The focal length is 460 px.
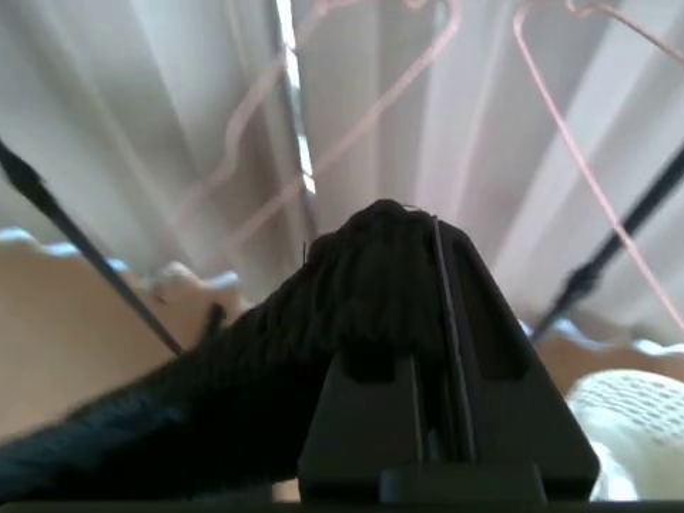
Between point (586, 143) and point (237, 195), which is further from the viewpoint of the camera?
point (237, 195)

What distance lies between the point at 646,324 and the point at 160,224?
1.266 meters

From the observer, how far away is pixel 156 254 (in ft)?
4.468

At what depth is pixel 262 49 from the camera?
0.658 meters

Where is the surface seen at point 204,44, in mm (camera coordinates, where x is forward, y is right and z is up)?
(709, -202, 315)

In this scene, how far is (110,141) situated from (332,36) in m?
0.516

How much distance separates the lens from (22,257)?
1.609 m

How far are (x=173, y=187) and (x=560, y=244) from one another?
0.834 m

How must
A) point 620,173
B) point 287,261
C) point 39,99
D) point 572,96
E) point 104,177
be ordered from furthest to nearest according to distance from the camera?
1. point 287,261
2. point 104,177
3. point 39,99
4. point 620,173
5. point 572,96

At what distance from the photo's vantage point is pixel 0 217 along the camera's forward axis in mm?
1497

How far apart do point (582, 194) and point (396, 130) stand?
38.3 centimetres

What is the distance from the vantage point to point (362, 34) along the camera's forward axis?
64.6 cm

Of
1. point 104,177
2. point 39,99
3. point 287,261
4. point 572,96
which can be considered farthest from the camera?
point 287,261

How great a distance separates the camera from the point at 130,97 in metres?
0.807

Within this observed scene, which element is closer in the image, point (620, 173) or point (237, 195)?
point (620, 173)

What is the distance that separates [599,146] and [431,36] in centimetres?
35.0

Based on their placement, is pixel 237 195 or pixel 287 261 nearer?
pixel 237 195

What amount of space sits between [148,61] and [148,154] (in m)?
0.241

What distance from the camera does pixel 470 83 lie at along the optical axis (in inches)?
26.59

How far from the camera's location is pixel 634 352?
4.339 ft

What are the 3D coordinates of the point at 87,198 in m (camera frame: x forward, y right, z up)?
(1.156, -0.600, 0.137)

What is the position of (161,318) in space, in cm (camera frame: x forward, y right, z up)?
(146.0, -54.0, -18.8)

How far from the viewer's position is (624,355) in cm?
132.1
